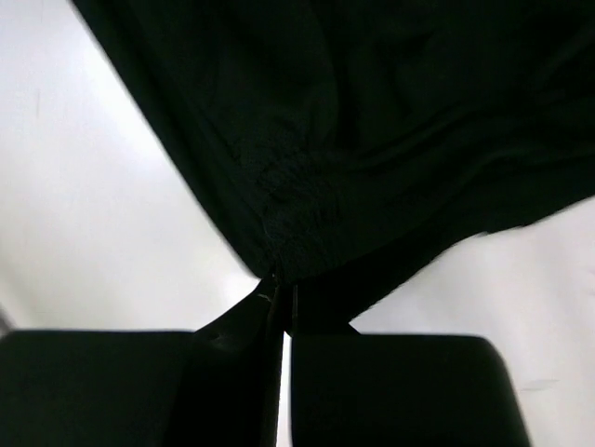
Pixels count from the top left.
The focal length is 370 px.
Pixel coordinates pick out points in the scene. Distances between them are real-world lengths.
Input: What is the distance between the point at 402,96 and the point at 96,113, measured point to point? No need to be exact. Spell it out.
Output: eighteen centimetres
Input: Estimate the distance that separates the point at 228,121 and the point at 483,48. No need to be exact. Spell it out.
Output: fourteen centimetres
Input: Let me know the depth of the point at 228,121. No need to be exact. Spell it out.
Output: nineteen centimetres
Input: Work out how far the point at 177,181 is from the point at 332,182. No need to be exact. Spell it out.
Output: eleven centimetres
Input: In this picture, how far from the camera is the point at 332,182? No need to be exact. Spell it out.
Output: nineteen centimetres
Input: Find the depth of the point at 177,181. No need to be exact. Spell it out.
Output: twenty-three centimetres
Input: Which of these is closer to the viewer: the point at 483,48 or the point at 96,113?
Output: the point at 483,48
